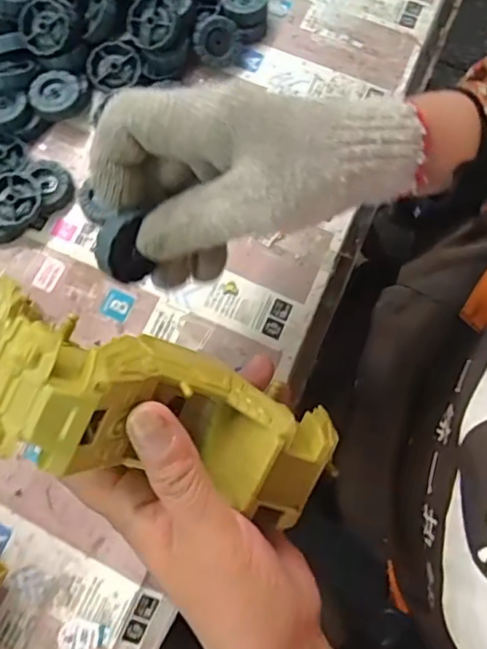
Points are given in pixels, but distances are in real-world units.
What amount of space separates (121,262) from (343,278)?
7.53 inches

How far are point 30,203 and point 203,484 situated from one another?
0.25 metres

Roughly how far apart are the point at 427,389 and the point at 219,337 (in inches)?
6.17

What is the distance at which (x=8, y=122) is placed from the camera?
0.40m

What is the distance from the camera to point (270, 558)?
0.25 meters

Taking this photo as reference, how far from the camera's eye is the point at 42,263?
40.0 cm

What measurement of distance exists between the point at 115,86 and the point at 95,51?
3.3cm

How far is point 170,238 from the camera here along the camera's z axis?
10.63 inches

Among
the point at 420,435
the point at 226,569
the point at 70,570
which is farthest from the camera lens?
the point at 420,435

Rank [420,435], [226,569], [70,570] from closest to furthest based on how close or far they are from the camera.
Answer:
[226,569] → [70,570] → [420,435]

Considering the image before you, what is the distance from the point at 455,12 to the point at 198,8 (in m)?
0.23

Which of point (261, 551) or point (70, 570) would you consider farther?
point (70, 570)

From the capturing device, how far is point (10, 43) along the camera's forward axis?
0.39 meters

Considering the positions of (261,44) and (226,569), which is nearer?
(226,569)

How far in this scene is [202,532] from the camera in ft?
0.78

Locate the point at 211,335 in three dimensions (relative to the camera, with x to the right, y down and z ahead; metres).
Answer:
(-0.023, 0.005, 0.391)

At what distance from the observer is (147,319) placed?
0.39 metres

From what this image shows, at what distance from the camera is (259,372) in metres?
0.30

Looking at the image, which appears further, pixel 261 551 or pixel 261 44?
pixel 261 44

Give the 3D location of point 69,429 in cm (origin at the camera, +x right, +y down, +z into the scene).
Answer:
(-6.8, 4.0, 22.5)

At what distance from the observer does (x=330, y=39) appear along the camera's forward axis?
437 millimetres

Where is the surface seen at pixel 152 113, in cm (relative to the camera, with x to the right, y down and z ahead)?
(-4.3, -9.8, 24.6)

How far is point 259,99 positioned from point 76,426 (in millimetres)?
164
